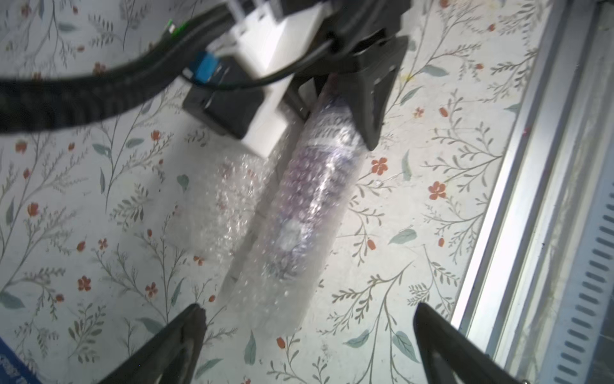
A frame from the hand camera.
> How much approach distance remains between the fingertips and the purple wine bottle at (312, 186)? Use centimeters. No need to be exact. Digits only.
9
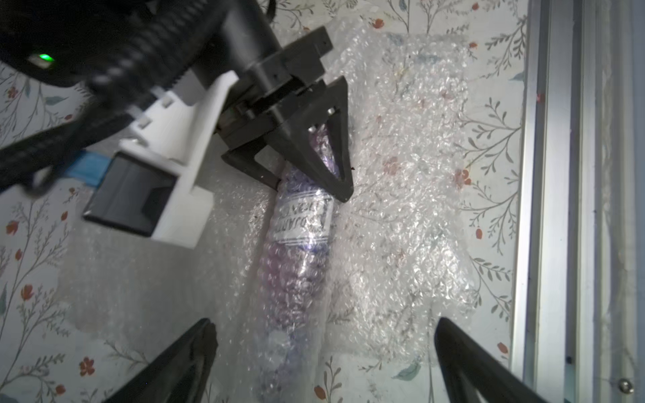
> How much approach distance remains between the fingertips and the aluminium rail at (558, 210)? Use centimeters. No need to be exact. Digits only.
11
